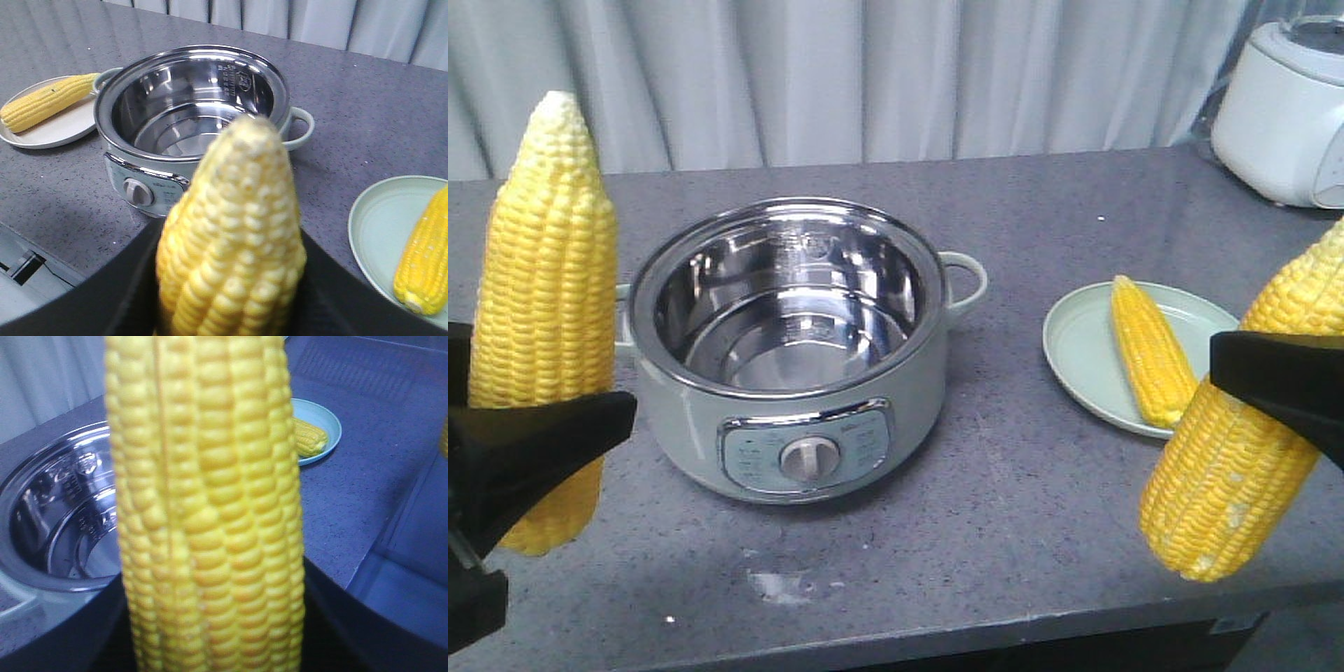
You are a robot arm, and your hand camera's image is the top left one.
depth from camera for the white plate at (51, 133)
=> ~60.5 centimetres
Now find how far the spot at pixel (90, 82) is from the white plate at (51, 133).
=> ~12.0 centimetres
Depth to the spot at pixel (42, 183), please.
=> ~52.7 centimetres
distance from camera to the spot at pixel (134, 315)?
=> ~7.3 centimetres
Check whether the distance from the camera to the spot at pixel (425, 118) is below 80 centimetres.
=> yes
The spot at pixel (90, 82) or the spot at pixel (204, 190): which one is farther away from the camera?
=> the spot at pixel (90, 82)
